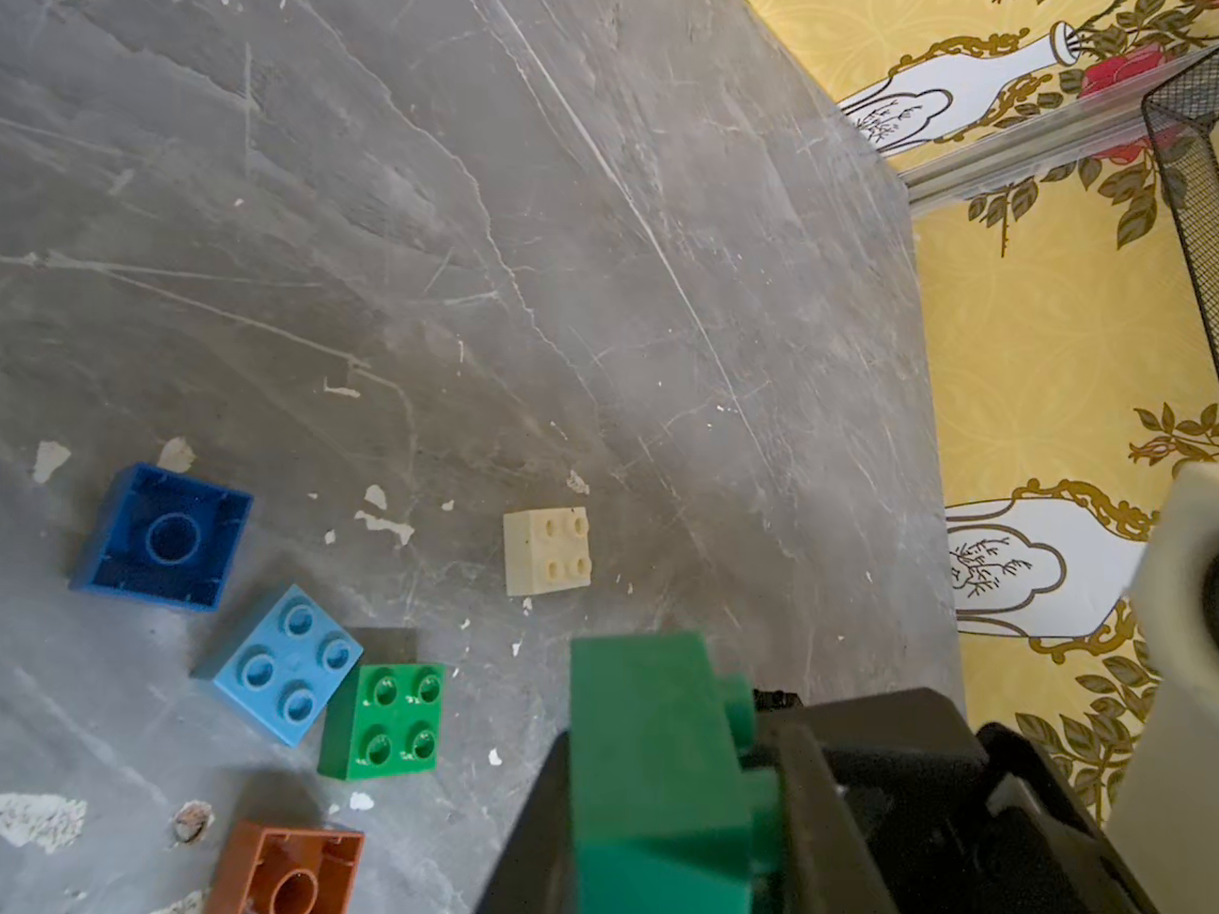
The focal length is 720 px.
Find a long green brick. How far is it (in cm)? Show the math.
Position in the image: (656, 856)
Edges: (572, 830), (778, 828)
Size in the image = √((778 - 572)² + (830 - 828)²) = 206 px
Actual size ≈ 2.2 cm
Depth = focal length × actual size / size in the image = 720 × 2.2 / 206 = 7.7 cm
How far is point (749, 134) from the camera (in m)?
0.56
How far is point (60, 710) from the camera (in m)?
0.19
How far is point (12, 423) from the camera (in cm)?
19.1
